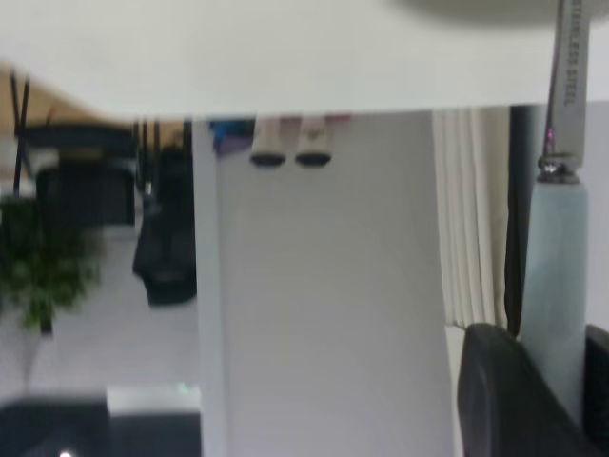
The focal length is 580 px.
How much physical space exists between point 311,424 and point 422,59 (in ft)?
4.370

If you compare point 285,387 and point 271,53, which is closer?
point 271,53

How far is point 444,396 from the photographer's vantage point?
1584mm

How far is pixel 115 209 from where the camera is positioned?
3.424 meters

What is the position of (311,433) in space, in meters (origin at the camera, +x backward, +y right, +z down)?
(-1.628, 0.002, 0.551)

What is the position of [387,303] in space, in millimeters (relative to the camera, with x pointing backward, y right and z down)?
(-1600, 211, 186)

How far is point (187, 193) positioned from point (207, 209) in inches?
76.02

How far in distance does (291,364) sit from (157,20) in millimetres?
1344

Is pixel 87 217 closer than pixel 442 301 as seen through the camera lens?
No

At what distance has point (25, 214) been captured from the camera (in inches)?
185.61

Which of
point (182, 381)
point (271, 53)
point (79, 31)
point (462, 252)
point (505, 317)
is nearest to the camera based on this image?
point (79, 31)

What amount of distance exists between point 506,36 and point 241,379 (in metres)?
1.382

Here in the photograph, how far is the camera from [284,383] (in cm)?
163.7

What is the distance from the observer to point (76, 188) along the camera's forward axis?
3.427 metres

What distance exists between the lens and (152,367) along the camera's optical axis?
4.738 metres

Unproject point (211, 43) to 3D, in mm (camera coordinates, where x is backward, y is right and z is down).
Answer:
(-431, -73, -141)

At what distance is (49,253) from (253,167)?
12.089 ft

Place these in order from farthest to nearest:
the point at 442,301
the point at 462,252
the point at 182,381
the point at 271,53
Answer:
the point at 182,381 → the point at 442,301 → the point at 462,252 → the point at 271,53

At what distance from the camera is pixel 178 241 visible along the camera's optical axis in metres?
3.556

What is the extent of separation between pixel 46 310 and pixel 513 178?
451.4 centimetres

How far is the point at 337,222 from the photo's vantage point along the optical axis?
1617mm

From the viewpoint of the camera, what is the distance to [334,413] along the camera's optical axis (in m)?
1.620

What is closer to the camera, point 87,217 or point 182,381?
point 87,217
